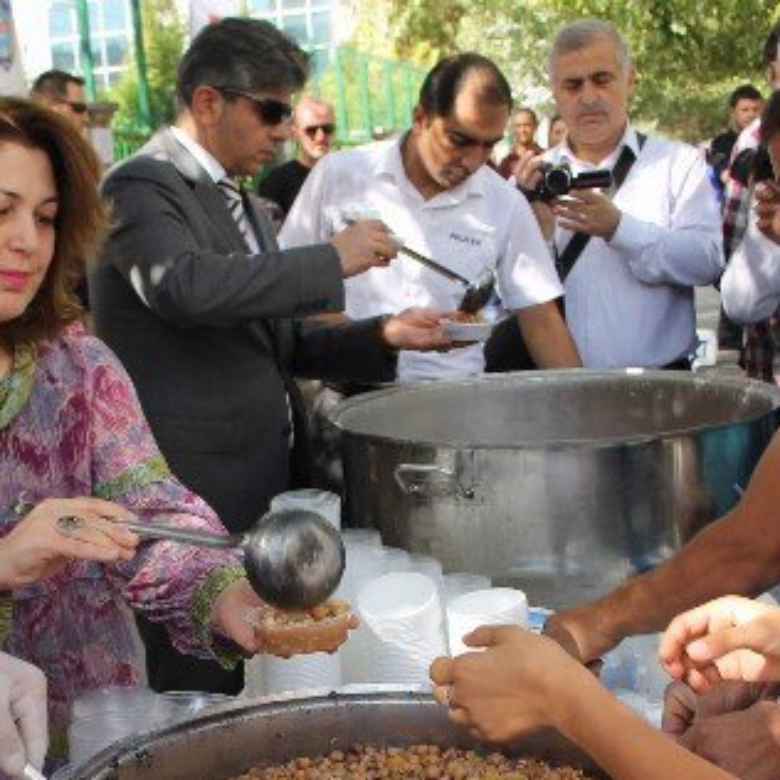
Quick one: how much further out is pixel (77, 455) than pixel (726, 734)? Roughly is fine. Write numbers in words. Fifty-two centimetres.
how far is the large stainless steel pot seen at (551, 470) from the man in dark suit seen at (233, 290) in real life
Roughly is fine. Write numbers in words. Eighty-two centimetres.
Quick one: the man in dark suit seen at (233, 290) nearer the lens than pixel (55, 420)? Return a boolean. False
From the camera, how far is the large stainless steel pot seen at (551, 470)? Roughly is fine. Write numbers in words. Two hundred sixty-eight centimetres.
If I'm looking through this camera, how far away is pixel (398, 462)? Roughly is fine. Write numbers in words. Two hundred seventy-nine centimetres.
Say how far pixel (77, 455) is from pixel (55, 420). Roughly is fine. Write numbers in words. Five centimetres.
